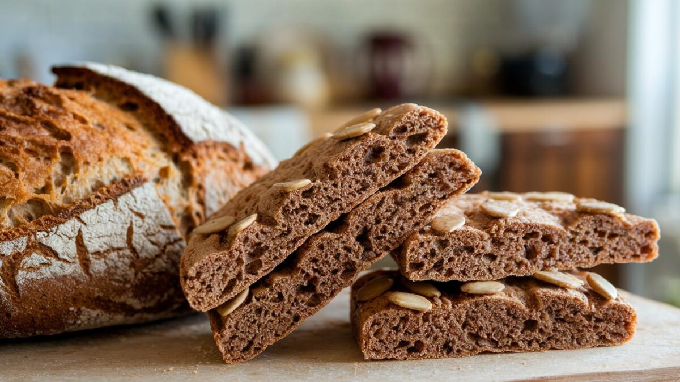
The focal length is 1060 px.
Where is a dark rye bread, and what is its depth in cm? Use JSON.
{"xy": [489, 321], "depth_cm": 37.8}
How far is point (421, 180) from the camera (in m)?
0.37
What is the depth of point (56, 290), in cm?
38.9
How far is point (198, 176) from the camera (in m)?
0.43
